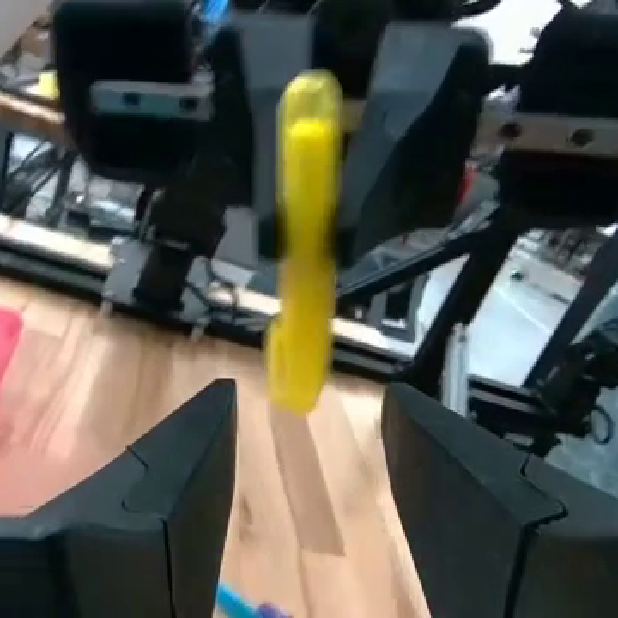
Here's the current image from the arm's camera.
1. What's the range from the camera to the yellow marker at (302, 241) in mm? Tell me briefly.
Close to 115 mm.
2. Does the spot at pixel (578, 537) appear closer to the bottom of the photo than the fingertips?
Yes.
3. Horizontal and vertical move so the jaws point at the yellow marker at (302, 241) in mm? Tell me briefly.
3 mm left and 30 mm up.
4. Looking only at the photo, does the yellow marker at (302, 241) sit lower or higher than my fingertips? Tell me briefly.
In the photo, the yellow marker at (302, 241) appears higher than the fingertips.
